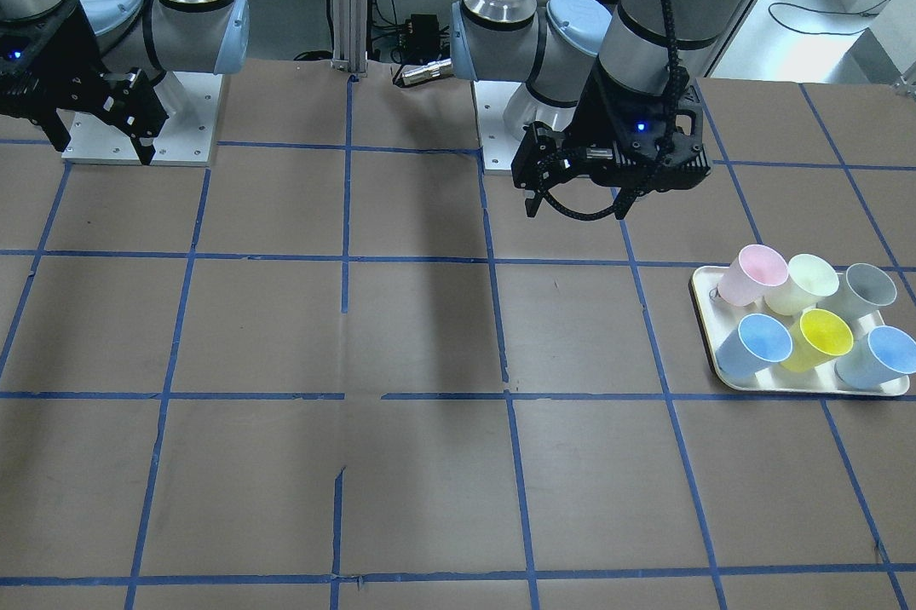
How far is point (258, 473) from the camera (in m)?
0.796
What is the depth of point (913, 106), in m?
1.217
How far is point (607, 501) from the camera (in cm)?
79.7
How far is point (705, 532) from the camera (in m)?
0.777
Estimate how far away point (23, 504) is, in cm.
75.8
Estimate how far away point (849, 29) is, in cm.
255.2
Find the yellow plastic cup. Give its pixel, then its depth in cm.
(819, 336), 89.0 cm
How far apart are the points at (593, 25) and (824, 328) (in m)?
0.576
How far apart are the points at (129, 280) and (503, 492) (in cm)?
64.5
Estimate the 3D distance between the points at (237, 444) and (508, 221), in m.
0.576
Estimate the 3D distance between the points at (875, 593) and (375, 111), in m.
1.061
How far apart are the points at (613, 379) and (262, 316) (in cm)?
53.8
